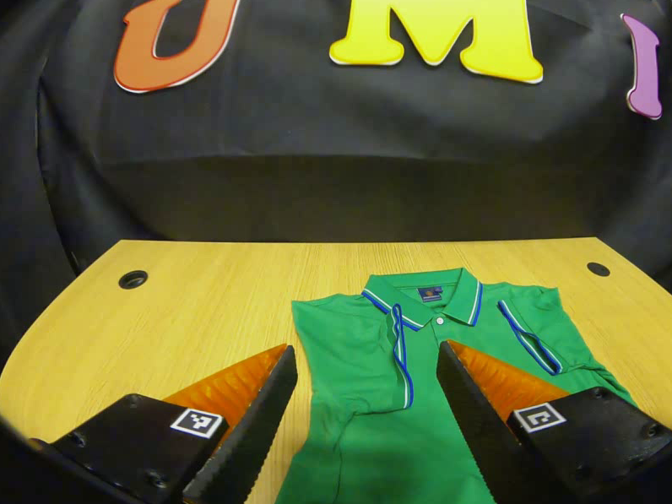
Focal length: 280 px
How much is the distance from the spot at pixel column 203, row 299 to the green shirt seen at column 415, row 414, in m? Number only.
0.323
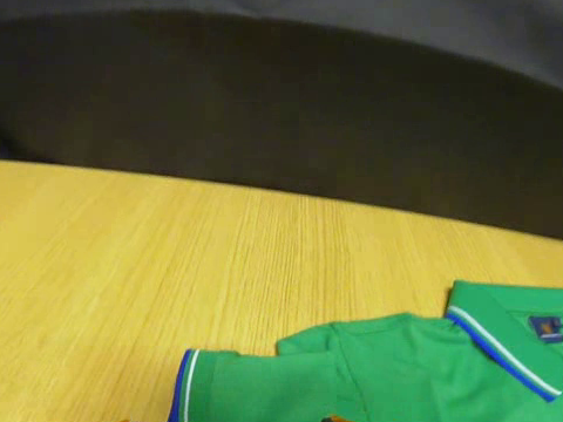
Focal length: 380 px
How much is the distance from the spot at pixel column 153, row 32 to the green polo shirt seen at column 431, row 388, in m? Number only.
0.346
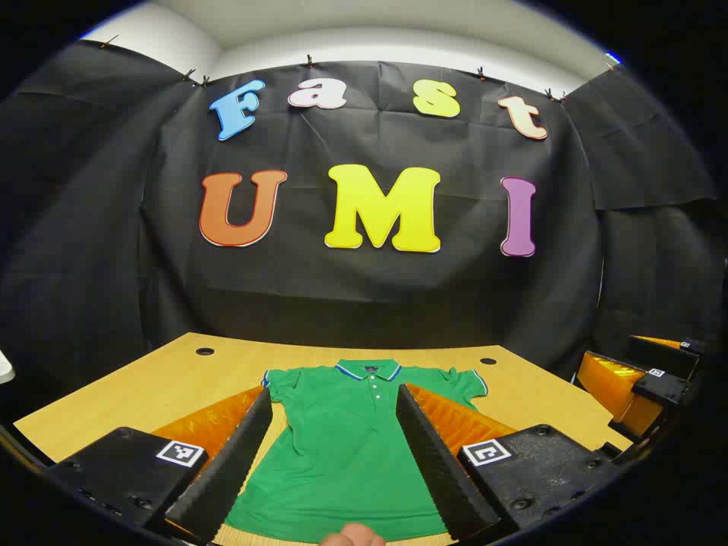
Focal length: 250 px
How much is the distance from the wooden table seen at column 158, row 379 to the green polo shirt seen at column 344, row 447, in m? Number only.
0.433
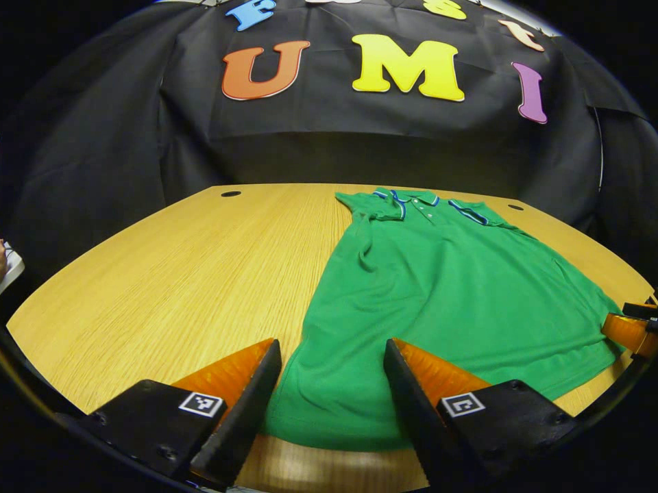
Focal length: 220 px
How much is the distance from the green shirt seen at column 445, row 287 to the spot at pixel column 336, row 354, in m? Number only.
0.128
